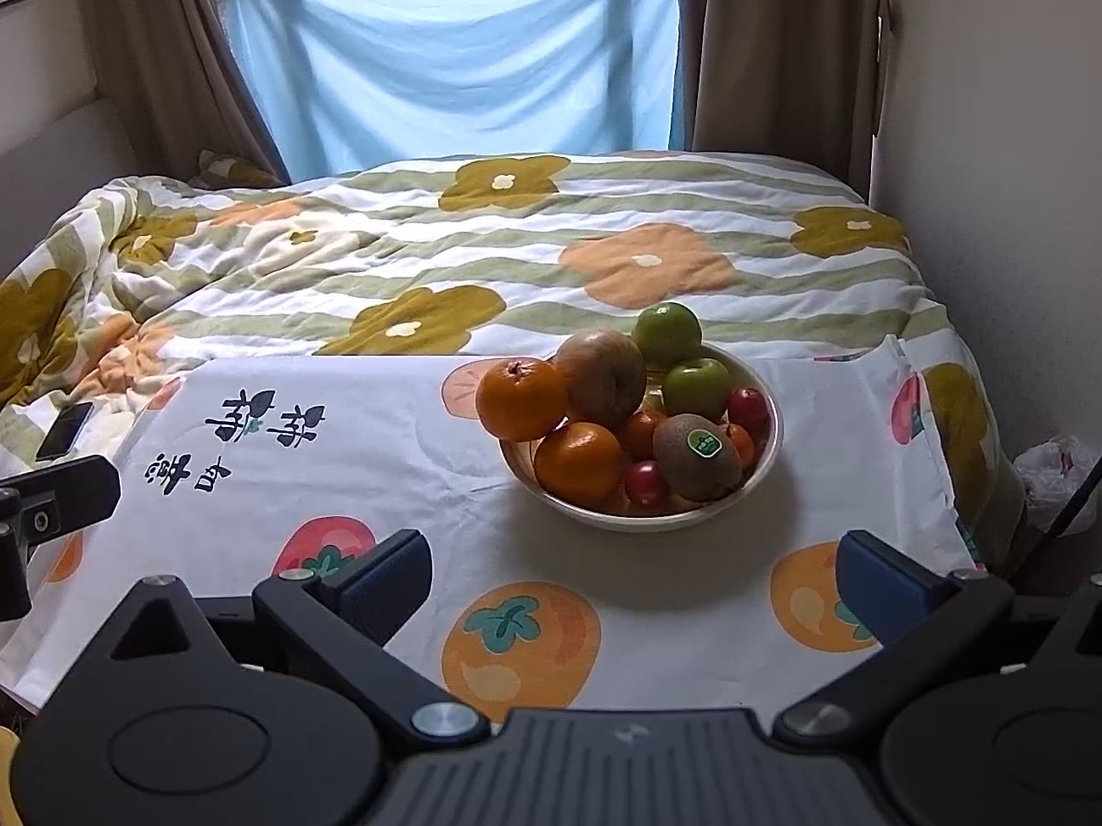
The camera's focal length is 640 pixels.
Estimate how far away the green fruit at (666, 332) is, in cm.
48.3
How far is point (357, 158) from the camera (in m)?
1.674
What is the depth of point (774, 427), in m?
0.438
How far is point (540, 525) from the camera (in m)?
0.415
